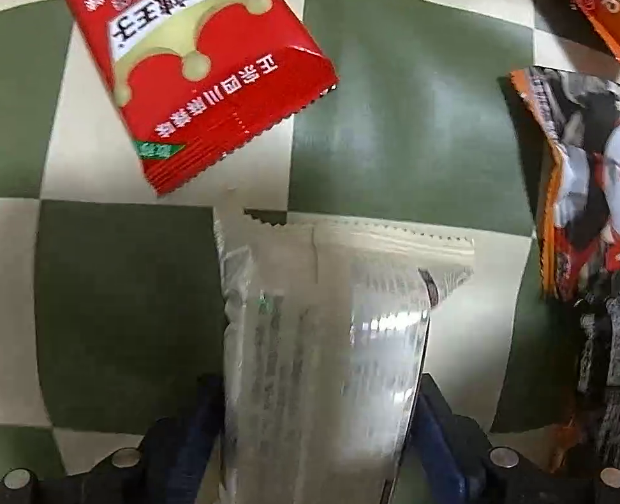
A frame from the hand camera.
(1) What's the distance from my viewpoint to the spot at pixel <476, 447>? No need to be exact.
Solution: About 7cm.
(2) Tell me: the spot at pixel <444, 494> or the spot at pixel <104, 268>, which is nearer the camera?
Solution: The spot at pixel <444, 494>.
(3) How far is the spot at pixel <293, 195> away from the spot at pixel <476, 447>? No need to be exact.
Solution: About 8cm.
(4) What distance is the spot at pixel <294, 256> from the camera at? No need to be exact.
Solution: About 9cm.
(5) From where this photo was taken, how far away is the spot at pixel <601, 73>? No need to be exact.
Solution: About 10cm.
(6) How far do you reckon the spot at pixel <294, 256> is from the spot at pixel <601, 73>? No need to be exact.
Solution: About 13cm.
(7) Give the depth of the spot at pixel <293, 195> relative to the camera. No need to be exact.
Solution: About 10cm.
